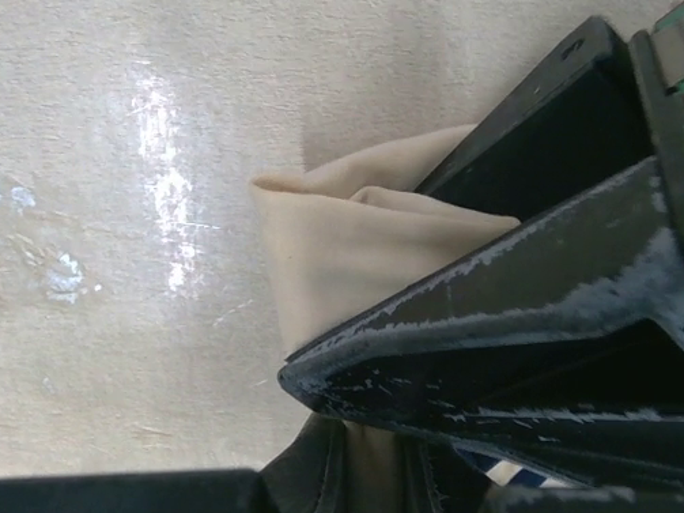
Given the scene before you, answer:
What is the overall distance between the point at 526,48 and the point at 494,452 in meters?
0.085

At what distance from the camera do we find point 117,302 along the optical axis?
15.0 centimetres

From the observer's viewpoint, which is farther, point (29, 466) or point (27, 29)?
point (29, 466)

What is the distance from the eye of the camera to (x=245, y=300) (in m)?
0.149

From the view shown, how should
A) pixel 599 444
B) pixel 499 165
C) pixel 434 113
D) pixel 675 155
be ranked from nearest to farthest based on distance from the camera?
1. pixel 675 155
2. pixel 599 444
3. pixel 499 165
4. pixel 434 113

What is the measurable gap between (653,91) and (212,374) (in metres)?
0.122

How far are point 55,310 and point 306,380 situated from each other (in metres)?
0.075

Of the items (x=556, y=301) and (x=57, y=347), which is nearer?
(x=556, y=301)

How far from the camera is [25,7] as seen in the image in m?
0.128

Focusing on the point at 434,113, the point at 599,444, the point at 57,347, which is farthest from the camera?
the point at 57,347

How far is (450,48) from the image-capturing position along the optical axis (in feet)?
0.420

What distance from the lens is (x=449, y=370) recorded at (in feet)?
0.312

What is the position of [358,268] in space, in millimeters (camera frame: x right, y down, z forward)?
(3, 2, 114)

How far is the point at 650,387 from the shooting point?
0.253 ft

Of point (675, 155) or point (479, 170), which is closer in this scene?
point (675, 155)

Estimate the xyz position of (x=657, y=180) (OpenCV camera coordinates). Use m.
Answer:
(0.035, -0.009, 0.063)

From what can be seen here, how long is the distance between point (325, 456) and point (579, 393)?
0.139 feet

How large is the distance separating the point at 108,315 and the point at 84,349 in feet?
0.039

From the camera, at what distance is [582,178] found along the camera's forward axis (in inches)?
4.29

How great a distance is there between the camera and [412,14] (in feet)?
0.413

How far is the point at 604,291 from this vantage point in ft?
0.194

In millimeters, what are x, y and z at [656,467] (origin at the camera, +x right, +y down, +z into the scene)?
(49, 33, 88)
